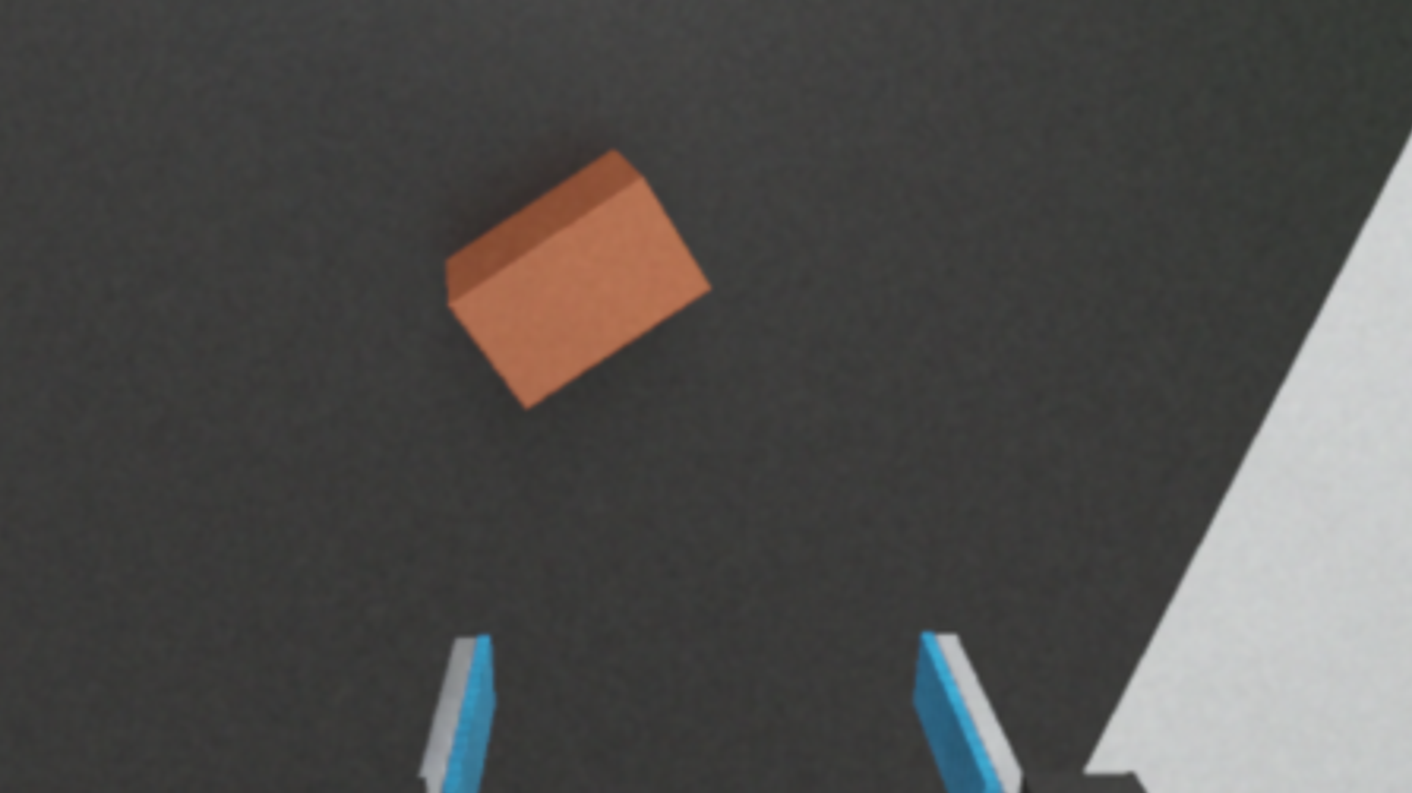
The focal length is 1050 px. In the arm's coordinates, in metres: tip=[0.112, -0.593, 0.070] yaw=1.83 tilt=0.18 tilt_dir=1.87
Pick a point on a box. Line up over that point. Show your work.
Box: pixel (573, 279)
Where the gripper would land: (570, 326)
Gap right in the picture ≈ 0.001 m
Gap up in the picture ≈ 0.013 m
Picture right, in the arm's axes = (cos(yaw), sin(yaw)) = (cos(1.83), sin(1.83)) = (-0.256, 0.967)
Picture up, in the arm's axes = (-sin(yaw), cos(yaw)) = (-0.967, -0.256)
Move = gap right · picture right + gap up · picture up = 0.001 · (-0.256, 0.967) + 0.013 · (-0.967, -0.256) = (-0.013, -0.002) m
New position = tip + move = (0.112, -0.593) + (-0.013, -0.002) = (0.099, -0.595) m
Distance to move = √((-0.013)² + (-0.002)²) = 0.013 m
Lined up to begin with (within 0.02 m)? 0.013 < 0.02, so yes
